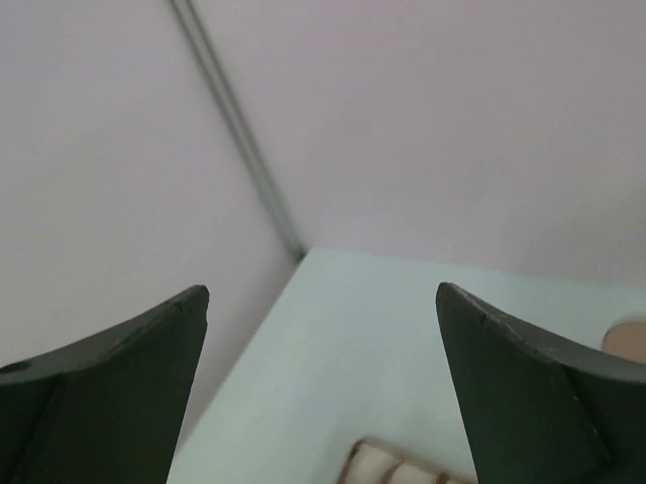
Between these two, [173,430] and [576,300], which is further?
[576,300]

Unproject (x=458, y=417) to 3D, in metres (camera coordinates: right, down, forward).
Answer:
(0.179, 0.234, 0.529)

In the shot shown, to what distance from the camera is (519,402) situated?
87 millimetres

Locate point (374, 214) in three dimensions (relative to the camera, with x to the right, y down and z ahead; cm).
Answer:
(8.9, -5.7, 72.7)

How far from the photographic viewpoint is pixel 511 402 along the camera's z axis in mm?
90

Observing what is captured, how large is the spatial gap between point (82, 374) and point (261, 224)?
75.5 centimetres

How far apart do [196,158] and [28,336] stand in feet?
1.125

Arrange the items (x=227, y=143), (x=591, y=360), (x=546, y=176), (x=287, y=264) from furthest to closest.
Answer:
(x=287, y=264), (x=227, y=143), (x=546, y=176), (x=591, y=360)

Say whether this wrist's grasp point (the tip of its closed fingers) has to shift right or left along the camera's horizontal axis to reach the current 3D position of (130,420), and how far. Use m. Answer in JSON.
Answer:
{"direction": "left", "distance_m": 0.043}

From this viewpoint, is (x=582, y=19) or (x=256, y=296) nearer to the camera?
(x=582, y=19)

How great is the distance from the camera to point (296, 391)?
62.4 cm

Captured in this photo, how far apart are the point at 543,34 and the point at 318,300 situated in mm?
530

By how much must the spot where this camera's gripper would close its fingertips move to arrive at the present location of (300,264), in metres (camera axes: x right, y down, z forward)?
(-0.054, 0.024, 0.688)

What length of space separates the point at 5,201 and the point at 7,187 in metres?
0.016

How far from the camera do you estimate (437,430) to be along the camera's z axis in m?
0.526

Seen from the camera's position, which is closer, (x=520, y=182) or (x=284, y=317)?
(x=520, y=182)

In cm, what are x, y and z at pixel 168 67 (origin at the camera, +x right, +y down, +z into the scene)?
(-23.6, -26.6, 58.4)

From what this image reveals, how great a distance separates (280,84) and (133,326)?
585 millimetres

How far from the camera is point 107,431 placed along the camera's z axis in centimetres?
8.0

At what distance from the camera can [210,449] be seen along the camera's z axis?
593 mm

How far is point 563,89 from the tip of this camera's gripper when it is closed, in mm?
452

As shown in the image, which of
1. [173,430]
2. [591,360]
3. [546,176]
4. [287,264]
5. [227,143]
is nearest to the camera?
[591,360]

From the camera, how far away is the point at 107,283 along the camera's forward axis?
0.545 metres

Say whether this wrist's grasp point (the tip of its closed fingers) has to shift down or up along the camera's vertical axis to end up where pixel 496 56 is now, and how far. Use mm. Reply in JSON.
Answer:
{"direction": "up", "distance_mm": 237}

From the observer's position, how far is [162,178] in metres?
0.599

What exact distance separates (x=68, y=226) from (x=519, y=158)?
1.951 feet

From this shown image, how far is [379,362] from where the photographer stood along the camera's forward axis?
24.54 inches
